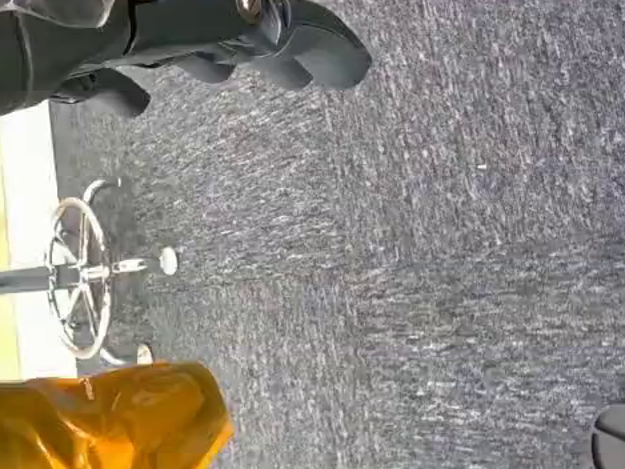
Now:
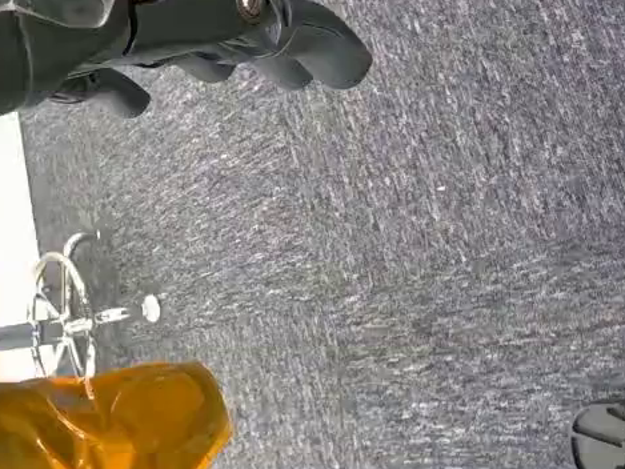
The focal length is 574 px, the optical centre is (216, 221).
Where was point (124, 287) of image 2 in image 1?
[142, 237]
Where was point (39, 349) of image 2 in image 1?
[54, 293]
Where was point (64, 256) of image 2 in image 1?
[84, 202]
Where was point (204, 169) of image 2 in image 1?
[232, 125]
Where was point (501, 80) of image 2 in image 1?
[562, 56]
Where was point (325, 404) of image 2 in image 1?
[339, 373]
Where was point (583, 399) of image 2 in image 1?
[608, 396]
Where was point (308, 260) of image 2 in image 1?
[333, 228]
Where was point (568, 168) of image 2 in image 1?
[624, 157]
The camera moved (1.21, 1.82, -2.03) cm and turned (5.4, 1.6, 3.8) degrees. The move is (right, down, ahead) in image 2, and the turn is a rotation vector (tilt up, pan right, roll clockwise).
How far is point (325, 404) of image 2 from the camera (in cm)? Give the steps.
In image 1: (339, 373)
Lens distortion: small
Without the rotation = (339, 373) rotated by (-5.4, -1.6, -3.8) degrees = (338, 423)
Parallax in y = 423 - 404 = 19 px
Pixels from centre = 423 - 221 = 202 px
Depth = (focal length * move down - pixels from centre * move ahead) / parallax = (574 * 1.82 - 202 * (-2.03)) / 19 = (1044.68 - (-410.06)) / 19 = 1454.74 / 19 = 76.6 cm
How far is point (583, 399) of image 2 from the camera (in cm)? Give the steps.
In image 1: (608, 396)
Lens distortion: too large to triangulate
Estimated depth: about 53.5 cm
